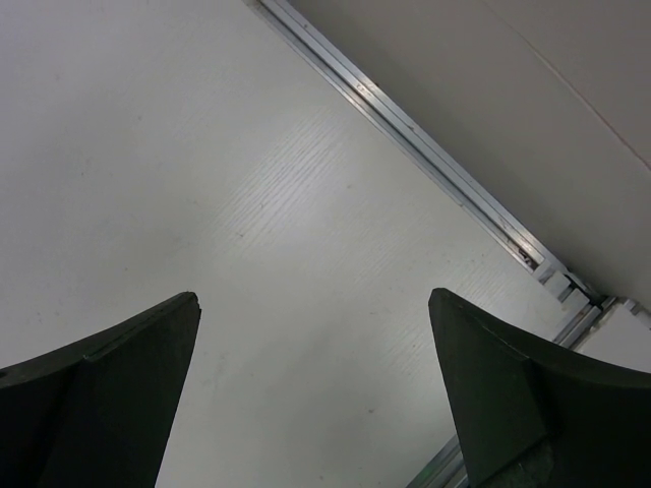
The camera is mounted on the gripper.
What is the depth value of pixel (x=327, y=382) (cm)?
Approximately 41.7 centimetres
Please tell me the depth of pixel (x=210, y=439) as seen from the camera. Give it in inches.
Approximately 16.4 inches
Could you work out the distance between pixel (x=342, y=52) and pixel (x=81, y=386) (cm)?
Approximately 43.7 centimetres
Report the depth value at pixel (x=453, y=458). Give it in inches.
Approximately 16.5 inches
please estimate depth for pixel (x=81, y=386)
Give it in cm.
Approximately 7.9 centimetres
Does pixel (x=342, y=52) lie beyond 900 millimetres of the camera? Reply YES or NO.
NO
